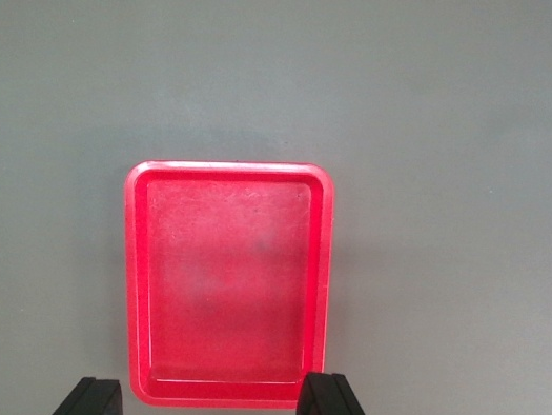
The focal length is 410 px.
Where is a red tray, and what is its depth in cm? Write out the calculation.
Pixel: (228, 239)
Edge pixels: (225, 405), (229, 162)
Span in the image = sqrt((229 - 225)^2 + (405 - 162)^2) = 243 px
Actual span: about 32.9 cm
Distance from the camera = focal length * actual span / span in the image = 410 * 32.9 / 243 = 55.5 cm
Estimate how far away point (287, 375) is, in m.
0.584
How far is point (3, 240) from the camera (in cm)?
55.7
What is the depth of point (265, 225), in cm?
54.8
